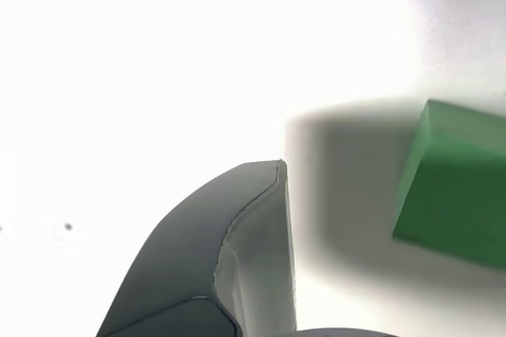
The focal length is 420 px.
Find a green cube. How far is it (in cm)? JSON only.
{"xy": [474, 185], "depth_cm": 13.1}
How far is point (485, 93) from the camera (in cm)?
15.1
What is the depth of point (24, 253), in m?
0.27
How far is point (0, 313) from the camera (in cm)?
31.7
